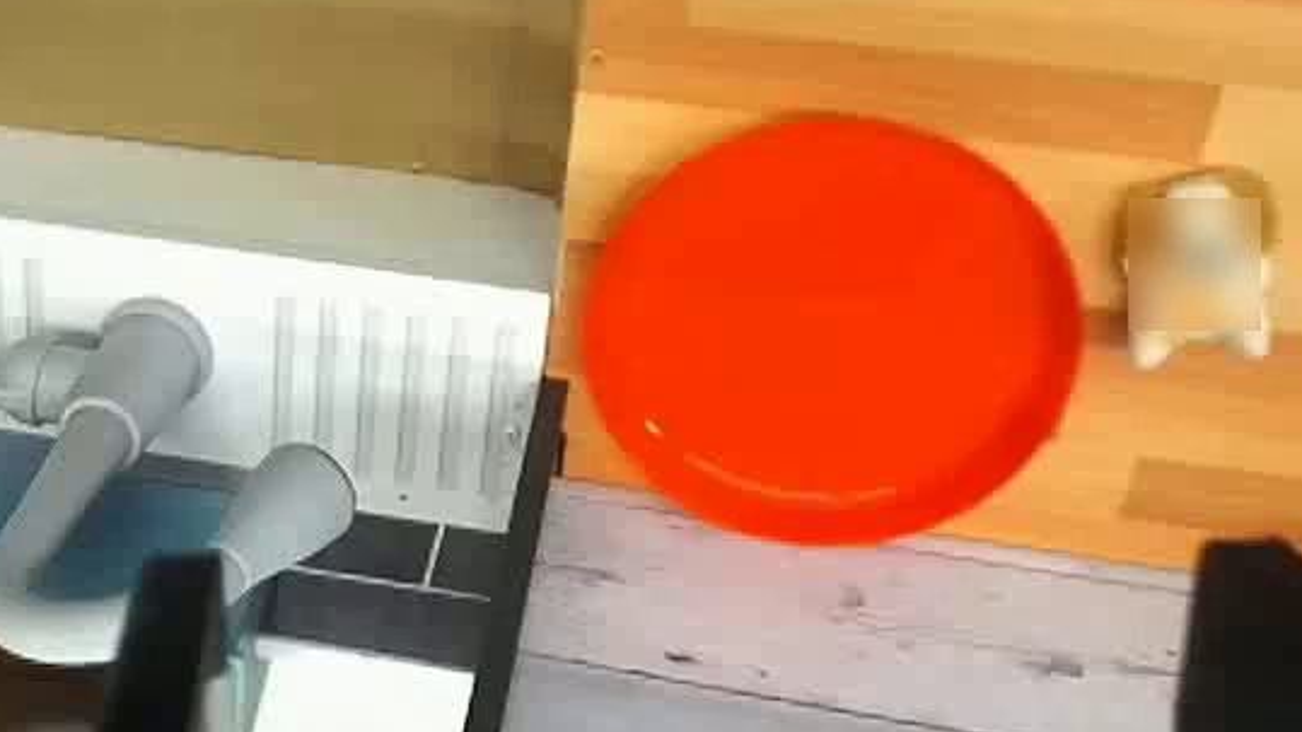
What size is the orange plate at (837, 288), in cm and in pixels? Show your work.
Actual size ≈ 18.5 cm
Opposite edges: (617, 438), (1047, 223)
Size in the image = √((1047 - 617)² + (438 - 223)²) = 481 px
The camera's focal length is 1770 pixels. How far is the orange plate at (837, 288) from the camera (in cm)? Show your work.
Distance = focal length · actual size / size in the image = 1770 · 18.5 / 481 = 68.1 cm
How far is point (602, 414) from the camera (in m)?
0.73
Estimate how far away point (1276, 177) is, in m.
0.63
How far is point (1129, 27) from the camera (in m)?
0.61
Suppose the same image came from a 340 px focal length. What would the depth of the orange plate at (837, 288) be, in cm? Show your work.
Distance = focal length · actual size / size in the image = 340 · 18.5 / 481 = 13.1 cm
